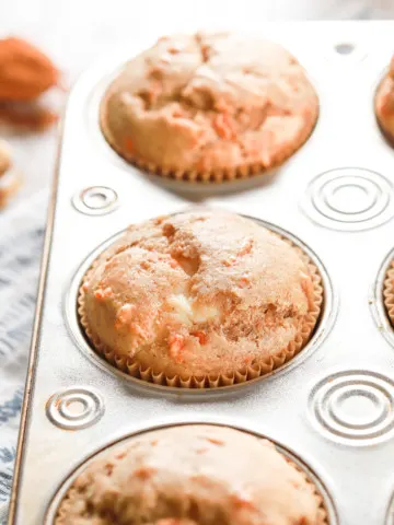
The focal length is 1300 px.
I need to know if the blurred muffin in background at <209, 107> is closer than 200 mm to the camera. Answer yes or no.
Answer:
no
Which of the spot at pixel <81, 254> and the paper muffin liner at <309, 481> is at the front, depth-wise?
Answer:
the paper muffin liner at <309, 481>
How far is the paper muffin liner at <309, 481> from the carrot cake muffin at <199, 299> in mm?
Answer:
63 mm
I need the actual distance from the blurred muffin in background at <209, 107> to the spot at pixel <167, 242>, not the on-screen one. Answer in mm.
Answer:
59 mm
